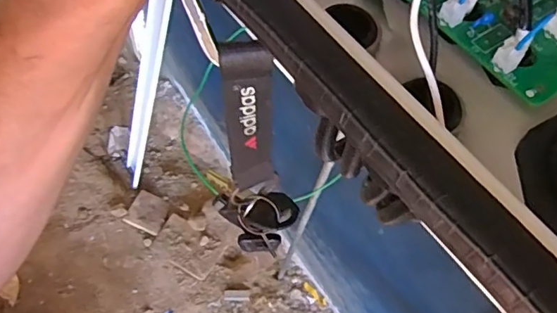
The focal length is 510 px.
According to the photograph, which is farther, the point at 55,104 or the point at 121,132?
the point at 121,132

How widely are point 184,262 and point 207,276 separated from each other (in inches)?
3.18

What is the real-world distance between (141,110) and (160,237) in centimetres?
38.7

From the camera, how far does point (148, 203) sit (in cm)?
163.9

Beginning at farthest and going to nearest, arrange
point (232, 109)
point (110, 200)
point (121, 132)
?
point (121, 132), point (110, 200), point (232, 109)

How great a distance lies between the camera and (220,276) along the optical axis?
4.920ft

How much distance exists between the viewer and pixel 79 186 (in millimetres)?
1602

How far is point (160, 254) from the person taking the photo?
153.0 cm

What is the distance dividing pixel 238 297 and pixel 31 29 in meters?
1.371

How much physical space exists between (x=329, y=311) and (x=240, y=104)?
132.1 cm

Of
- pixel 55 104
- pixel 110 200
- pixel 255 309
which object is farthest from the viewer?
pixel 110 200

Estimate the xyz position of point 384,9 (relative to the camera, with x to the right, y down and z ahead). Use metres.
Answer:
(0.046, -0.063, 0.220)

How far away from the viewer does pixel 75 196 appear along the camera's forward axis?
1.584 m

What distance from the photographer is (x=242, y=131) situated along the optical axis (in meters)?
0.239

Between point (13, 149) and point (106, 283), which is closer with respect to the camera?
point (13, 149)

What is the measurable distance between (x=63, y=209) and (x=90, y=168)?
16.0cm

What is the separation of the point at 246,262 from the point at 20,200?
131.0 centimetres

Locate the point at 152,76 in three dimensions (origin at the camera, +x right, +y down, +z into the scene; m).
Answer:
(-0.334, -0.213, 1.366)

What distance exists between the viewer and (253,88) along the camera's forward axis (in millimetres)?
215

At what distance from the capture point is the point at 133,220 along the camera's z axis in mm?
1575

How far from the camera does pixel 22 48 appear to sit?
0.571ft

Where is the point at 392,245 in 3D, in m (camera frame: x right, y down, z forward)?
(0.227, 0.176, 1.022)

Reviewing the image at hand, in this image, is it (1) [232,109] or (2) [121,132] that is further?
(2) [121,132]
